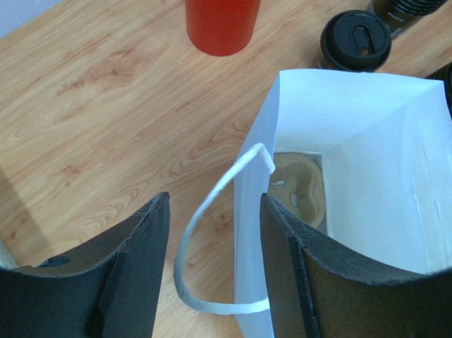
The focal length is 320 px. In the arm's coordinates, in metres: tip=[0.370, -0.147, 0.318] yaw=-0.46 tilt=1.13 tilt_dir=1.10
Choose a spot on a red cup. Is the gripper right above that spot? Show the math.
Red cup: pixel (223, 14)
Spot straight below the gripper: (211, 232)
Offset right in the image ≈ 0.010 m
Offset up in the image ≈ 0.263 m
Image right, in the arm's axes = (cos(yaw), sin(yaw)) = (cos(-0.46), sin(-0.46)) = (0.896, -0.444)
Image up, in the arm's axes = (-sin(yaw), cos(yaw)) = (0.444, 0.896)
Move = offset right × image right + offset up × image up = 0.010 × (0.896, -0.444) + 0.263 × (0.444, 0.896) = (0.126, 0.231) m
Goal = tip + move = (0.370, -0.147) + (0.126, 0.231) = (0.496, 0.084) m
Length of the move = √(0.126² + 0.231²) = 0.263 m
Lined up (within 0.02 m)? 0.263 ≥ 0.02, so no
